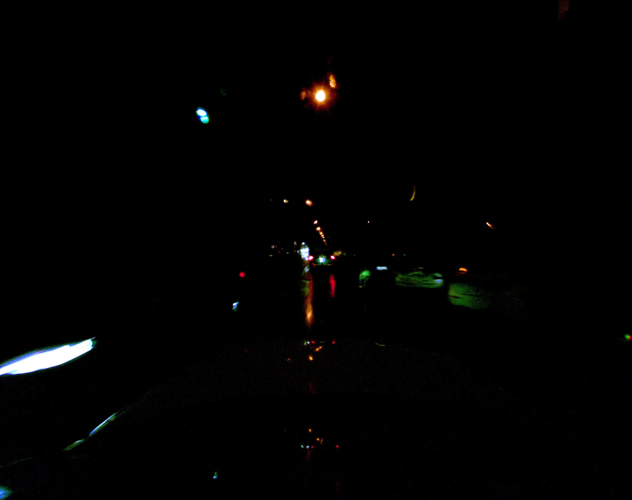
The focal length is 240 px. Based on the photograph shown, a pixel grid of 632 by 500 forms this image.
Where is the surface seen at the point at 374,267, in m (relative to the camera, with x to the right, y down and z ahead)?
(2.27, 0.76, 9.93)

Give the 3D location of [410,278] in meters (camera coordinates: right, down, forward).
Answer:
(2.67, 0.86, 6.99)

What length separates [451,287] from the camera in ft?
15.3

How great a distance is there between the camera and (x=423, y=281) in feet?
21.6

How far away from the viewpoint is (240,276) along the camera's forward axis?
6191 millimetres

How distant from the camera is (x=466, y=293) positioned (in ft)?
14.4

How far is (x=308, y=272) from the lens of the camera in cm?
1497

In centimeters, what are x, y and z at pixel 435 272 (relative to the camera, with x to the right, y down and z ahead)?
(314, 65, 644)

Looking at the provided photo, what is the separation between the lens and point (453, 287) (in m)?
4.63

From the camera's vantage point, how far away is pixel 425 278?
6608 mm

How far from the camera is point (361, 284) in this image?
8935 mm

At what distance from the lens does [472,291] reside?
4.32m

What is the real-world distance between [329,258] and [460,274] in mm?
12871

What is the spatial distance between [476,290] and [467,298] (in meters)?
0.20

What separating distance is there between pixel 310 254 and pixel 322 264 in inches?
46.0
